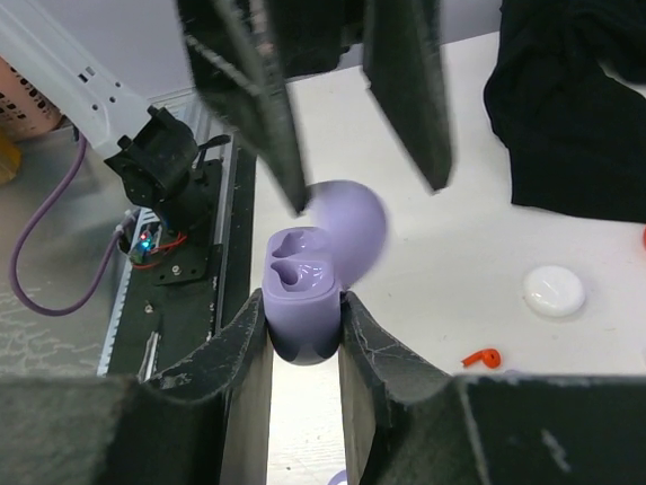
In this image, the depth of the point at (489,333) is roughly 39.2 cm.
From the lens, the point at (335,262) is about 11.6 cm away.
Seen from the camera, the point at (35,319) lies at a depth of 52.2 cm.
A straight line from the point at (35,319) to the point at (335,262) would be 54.6 cm long.
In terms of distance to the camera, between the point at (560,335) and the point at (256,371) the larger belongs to the point at (560,335).
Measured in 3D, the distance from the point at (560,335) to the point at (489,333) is 5.7 cm.
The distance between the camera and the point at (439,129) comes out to 12.4 cm.
